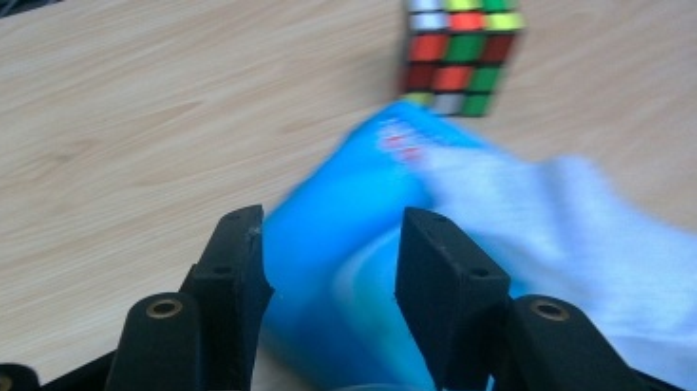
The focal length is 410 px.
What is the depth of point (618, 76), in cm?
27.0
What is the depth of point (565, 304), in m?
0.069
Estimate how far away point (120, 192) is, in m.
0.239
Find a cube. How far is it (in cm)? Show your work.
Pixel: (464, 33)
Edges: (404, 52), (506, 60)
Size in the image = √((506 - 404)² + (60 - 52)²) = 102 px
Physical size ≈ 5.7 cm
Distance from the camera = focal length × physical size / size in the image = 410 × 5.7 / 102 = 22.9 cm
